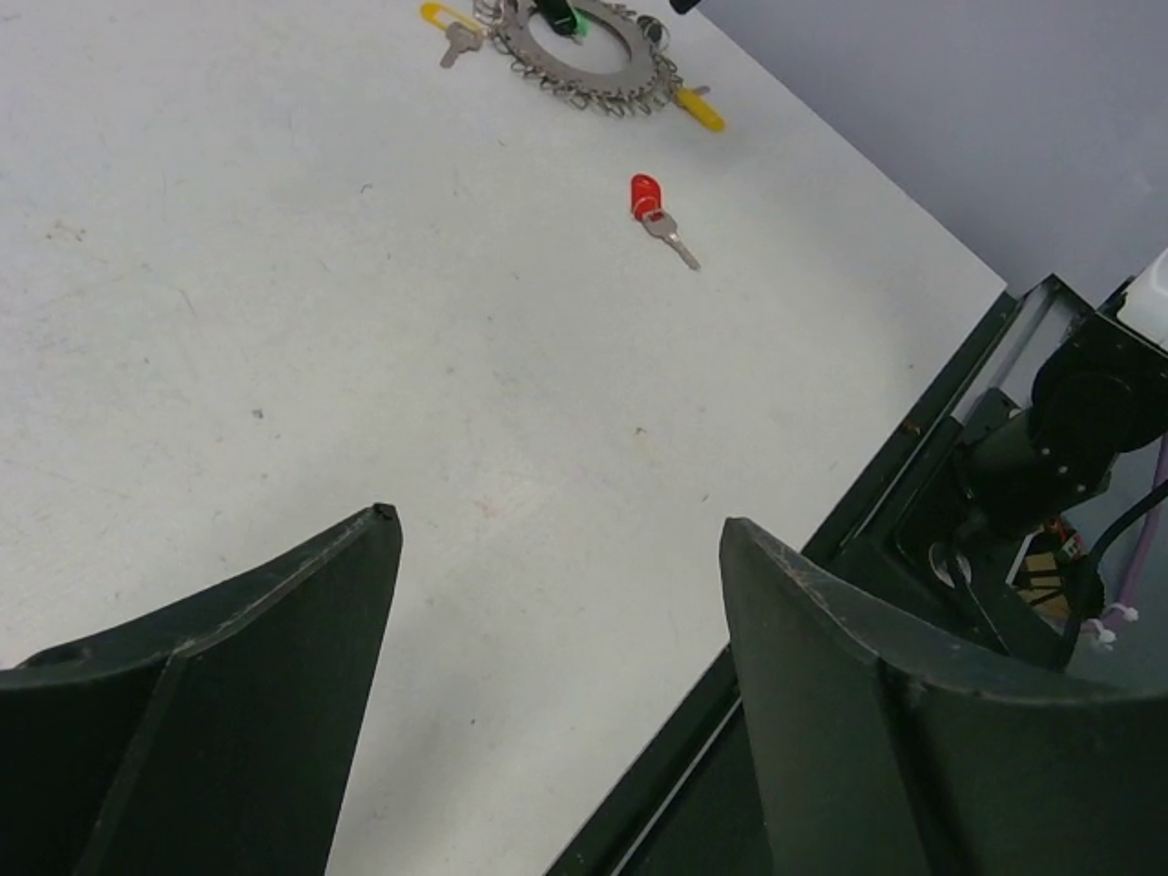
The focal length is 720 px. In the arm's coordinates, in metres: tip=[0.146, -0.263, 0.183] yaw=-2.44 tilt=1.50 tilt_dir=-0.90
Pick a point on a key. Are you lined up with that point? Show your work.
Key: at (659, 223)
Where the gripper would land if it went straight down: (415, 717)
Offset right in the picture ~ 0.112 m
Offset up in the picture ~ 0.327 m
Picture right, in the arm's axes = (cos(yaw), sin(yaw)) = (cos(-2.44), sin(-2.44)) = (-0.764, -0.645)
Picture up, in the arm's axes = (-sin(yaw), cos(yaw)) = (0.645, -0.764)
Move = offset right * picture right + offset up * picture up = 0.112 * (-0.764, -0.645) + 0.327 * (0.645, -0.764) = (0.125, -0.322) m
Target = tip + move = (0.146, -0.263) + (0.125, -0.322) = (0.271, -0.585) m
Length of the move = sqrt(0.125**2 + (-0.322)**2) = 0.345 m
Lined up (within 0.02 m)? 0.345 >= 0.02, so no
